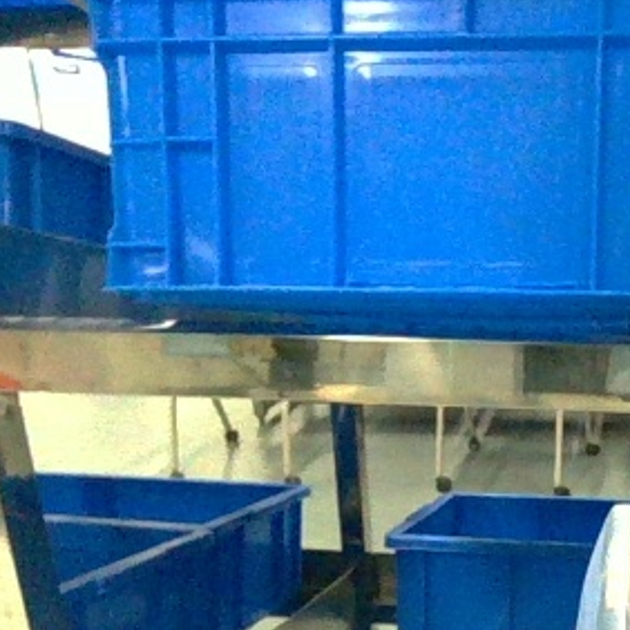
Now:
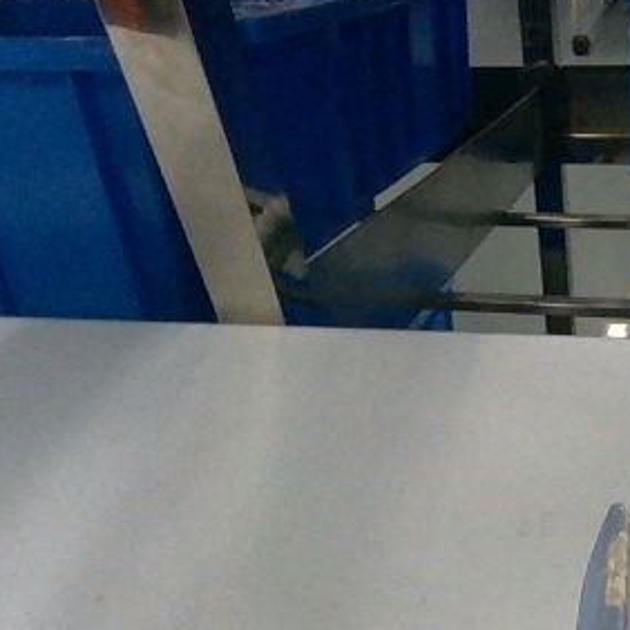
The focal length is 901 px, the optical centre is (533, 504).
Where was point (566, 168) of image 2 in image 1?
[375, 626]
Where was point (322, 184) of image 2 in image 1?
out of view
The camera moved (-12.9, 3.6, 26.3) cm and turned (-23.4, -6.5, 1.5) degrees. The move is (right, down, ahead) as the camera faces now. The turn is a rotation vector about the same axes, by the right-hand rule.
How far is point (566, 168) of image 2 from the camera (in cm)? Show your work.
Same point in image 1: (375, 626)
Lens distortion: small
With the camera's turn undone = (375, 626) rotated by (23.4, 6.5, -1.5) degrees = (476, 254)
Disparity in x = 476 - 566 = -90 px
Pixels from centre = 476 - 533 = -57 px
Depth = (focal length * move right - pixels from centre * move ahead) / disparity = (901 * (-12.9) - (-57) * 26.3) / (-90) = (-11622.9 - (-1499.1)) / (-90) = -10123.8 / (-90) = 112.5 cm
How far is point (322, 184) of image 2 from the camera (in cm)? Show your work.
Same point in image 1: out of view, so can't triangulate
Depth by eye ~ 69.5 cm
